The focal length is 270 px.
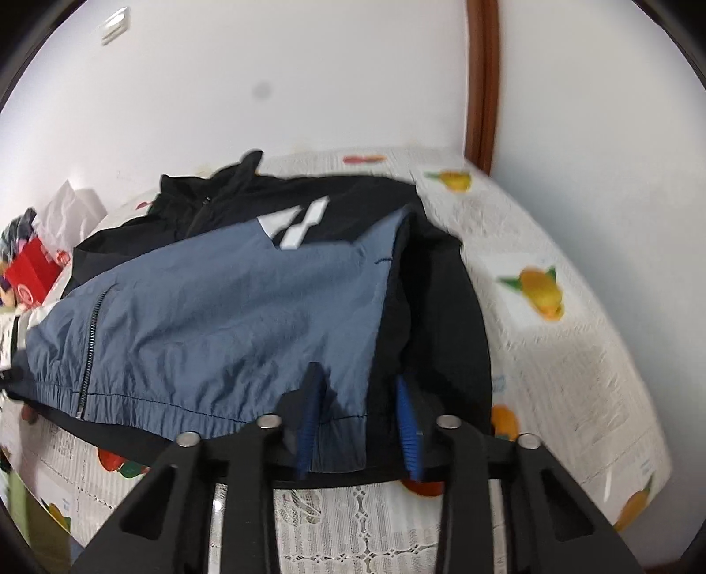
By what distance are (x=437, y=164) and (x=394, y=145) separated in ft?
0.34

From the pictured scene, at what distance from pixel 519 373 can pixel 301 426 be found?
0.502 ft

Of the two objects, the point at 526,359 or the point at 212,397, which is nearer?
the point at 212,397

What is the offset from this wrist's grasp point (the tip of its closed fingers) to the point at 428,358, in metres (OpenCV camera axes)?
(0.035, -0.006, 0.005)

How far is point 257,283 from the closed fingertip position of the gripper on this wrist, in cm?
9.0

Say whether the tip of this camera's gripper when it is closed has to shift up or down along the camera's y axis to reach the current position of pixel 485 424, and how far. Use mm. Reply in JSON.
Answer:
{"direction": "down", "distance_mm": 25}

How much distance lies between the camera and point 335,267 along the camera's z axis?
170 millimetres

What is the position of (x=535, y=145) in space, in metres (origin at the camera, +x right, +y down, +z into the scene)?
(0.321, -0.277, 0.355)

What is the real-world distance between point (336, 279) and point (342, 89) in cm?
43.5

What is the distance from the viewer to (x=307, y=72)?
14.24 inches

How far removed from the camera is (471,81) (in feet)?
1.22

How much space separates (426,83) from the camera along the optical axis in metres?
0.38

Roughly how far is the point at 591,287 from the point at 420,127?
420 millimetres

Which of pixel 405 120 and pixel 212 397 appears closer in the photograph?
pixel 212 397

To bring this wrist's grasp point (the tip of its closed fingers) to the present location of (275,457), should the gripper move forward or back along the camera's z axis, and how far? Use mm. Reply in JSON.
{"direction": "back", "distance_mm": 68}

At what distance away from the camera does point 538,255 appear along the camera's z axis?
241mm

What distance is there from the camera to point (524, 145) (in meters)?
0.38

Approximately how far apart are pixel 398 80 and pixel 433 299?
46.4 centimetres

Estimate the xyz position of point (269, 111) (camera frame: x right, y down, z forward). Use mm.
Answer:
(-166, -356, 409)

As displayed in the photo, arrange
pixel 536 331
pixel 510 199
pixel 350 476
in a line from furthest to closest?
pixel 510 199, pixel 536 331, pixel 350 476

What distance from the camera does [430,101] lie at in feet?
1.35

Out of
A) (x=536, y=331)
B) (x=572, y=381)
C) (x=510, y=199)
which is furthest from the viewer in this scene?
(x=510, y=199)

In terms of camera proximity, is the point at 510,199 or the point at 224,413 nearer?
the point at 224,413

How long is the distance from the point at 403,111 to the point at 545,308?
1.448 feet

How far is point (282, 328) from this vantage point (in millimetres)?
148

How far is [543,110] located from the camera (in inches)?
11.76

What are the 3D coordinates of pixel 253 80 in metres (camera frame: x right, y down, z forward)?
(-0.194, -0.406, 0.357)
